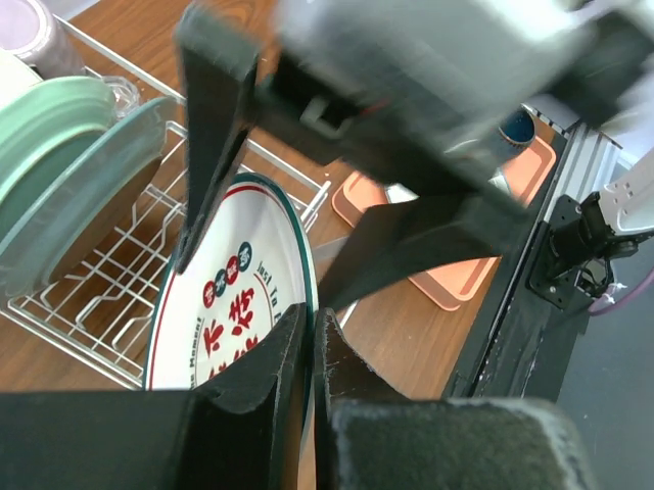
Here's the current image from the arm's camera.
viewer distance to point (x=145, y=245) = 45 centimetres.
viewer distance to point (x=613, y=271) = 65 centimetres.
viewer distance to point (x=237, y=227) = 21 centimetres.
viewer distance to point (x=532, y=299) = 59 centimetres.
viewer distance to point (x=344, y=431) = 3 centimetres.
viewer distance to point (x=447, y=215) = 13 centimetres.
range to point (x=146, y=418) = 3 centimetres.
point (x=613, y=271) / point (x=237, y=227) distance = 68 centimetres.
